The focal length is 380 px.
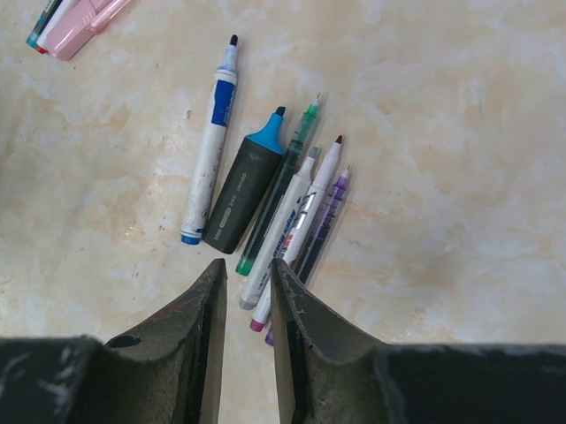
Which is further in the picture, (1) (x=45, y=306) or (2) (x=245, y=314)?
(1) (x=45, y=306)

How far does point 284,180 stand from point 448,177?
9.5cm

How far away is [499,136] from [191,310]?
19.9 centimetres

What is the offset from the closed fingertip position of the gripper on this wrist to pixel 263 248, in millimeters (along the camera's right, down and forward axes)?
(0, 2, 95)

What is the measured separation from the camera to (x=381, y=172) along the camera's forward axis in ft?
0.762

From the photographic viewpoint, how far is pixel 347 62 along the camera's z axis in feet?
0.773

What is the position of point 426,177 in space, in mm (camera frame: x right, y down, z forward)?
(83, -20, 226)

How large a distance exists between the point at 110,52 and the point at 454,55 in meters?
0.234

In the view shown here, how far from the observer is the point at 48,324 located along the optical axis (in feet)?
0.990

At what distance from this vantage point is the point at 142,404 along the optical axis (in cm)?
5.0

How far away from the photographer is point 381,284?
234 millimetres

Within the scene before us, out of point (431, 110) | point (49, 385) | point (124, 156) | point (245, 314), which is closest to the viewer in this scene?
point (49, 385)

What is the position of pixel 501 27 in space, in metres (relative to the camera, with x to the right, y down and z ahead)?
(0.119, -0.100, 0.214)

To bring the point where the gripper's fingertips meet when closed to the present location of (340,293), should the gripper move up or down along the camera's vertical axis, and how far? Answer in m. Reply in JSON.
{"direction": "down", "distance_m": 0.029}

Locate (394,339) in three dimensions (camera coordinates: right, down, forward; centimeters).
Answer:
(6.7, 7.7, 23.3)

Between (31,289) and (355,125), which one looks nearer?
(355,125)

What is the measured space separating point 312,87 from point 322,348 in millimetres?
200

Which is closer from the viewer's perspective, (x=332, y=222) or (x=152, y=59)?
(x=332, y=222)

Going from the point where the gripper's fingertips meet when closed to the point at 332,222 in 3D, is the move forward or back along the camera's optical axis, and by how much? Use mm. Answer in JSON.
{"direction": "forward", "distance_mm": 92}

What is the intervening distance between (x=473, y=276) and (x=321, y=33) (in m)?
0.170

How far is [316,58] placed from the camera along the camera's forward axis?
9.46 inches

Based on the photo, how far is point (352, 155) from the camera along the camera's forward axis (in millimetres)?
236

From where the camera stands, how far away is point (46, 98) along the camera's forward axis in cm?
29.5

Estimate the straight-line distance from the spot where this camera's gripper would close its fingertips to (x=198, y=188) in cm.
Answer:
11.4

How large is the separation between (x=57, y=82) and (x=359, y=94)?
23.4 cm

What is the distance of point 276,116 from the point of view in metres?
0.234

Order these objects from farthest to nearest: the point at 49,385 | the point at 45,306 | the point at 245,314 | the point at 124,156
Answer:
the point at 45,306
the point at 124,156
the point at 245,314
the point at 49,385
